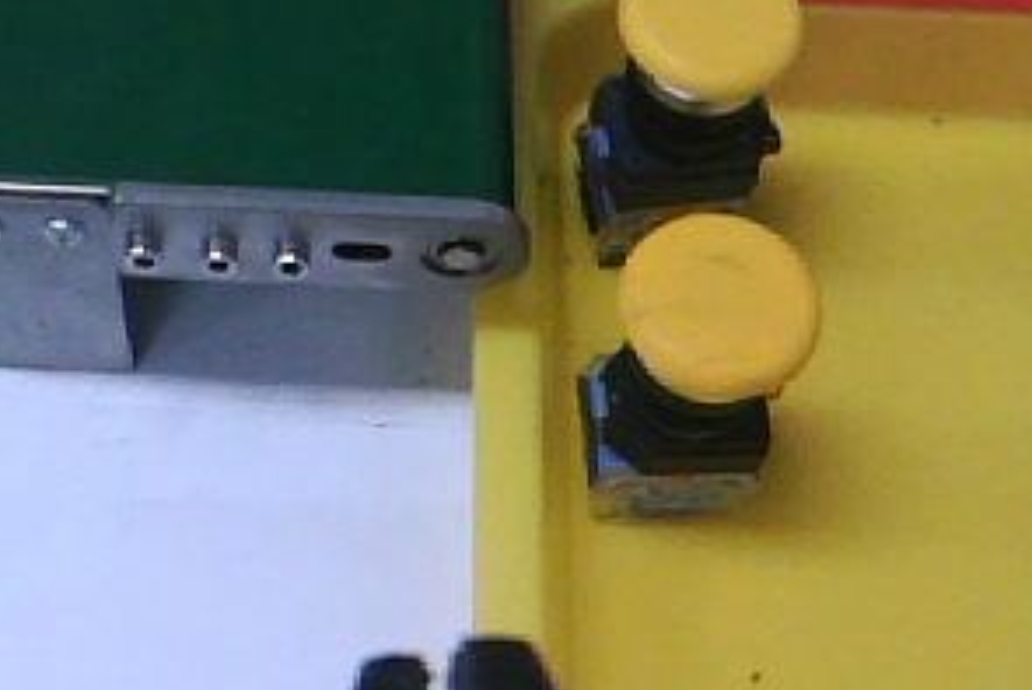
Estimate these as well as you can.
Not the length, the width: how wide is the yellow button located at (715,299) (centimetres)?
3.6 centimetres.
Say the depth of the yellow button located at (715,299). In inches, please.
12.4 inches.
